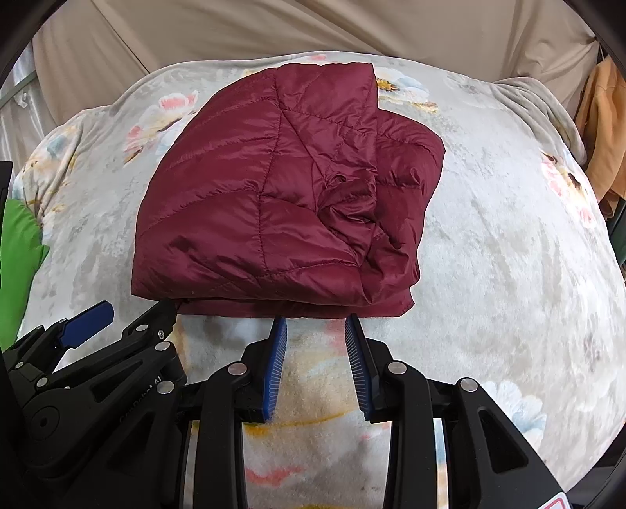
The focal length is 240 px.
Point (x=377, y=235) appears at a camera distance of 15 centimeters.
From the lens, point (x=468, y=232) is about 24 centimeters away.
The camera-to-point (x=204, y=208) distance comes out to 15 centimeters.
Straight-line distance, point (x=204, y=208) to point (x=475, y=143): 42 centimeters.
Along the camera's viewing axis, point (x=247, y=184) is 15 centimeters out.
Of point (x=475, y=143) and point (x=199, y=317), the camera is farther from point (x=475, y=143).
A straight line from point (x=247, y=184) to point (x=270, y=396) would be 13 centimeters long.
